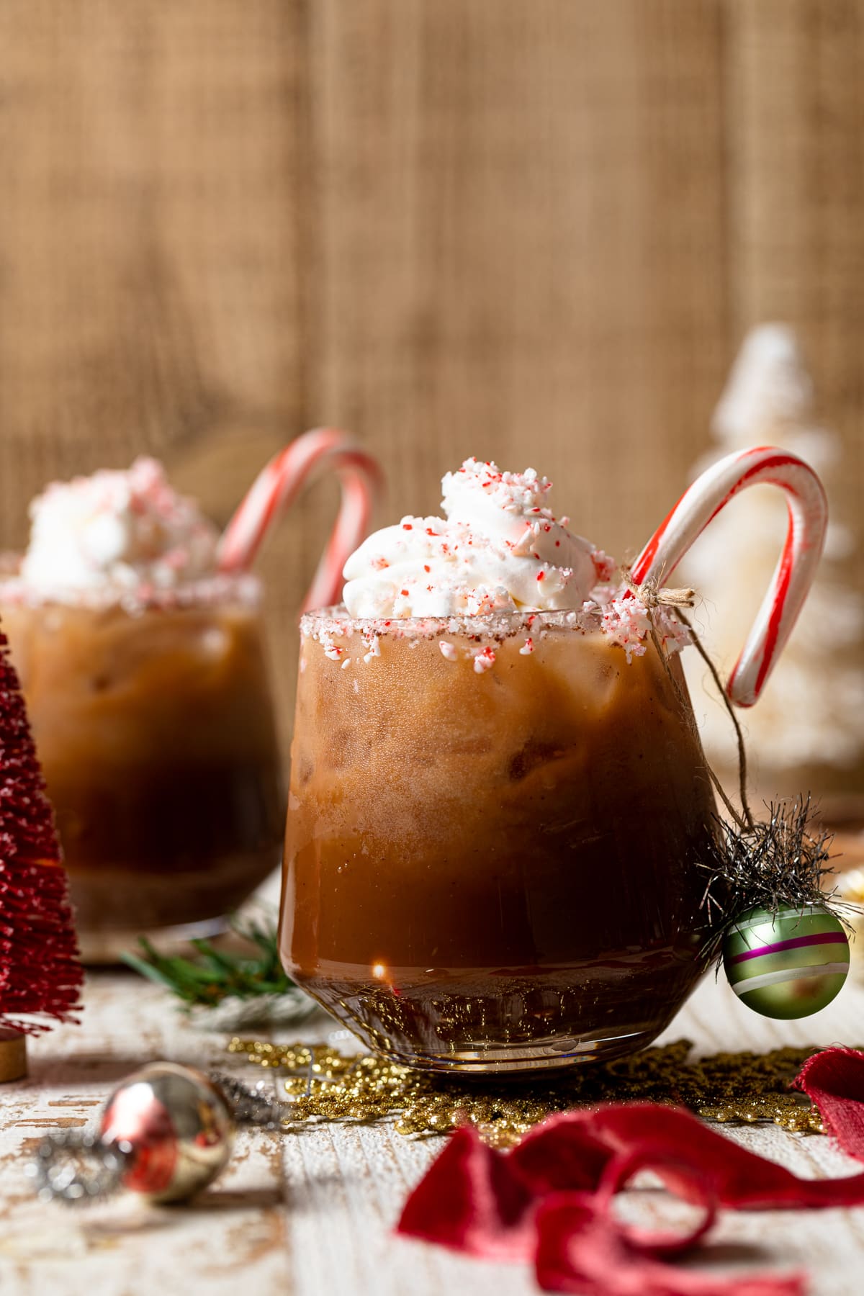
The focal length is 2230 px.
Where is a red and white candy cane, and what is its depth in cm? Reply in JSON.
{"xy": [789, 560], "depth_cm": 49.6}
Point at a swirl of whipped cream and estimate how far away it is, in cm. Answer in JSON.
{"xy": [473, 552], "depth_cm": 45.9}
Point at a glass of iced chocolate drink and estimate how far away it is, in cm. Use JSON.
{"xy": [494, 797], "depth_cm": 44.6}
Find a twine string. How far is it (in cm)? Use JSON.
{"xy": [677, 607], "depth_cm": 47.4}
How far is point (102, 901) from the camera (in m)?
0.594
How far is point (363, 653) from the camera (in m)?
0.457
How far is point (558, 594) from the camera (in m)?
0.459
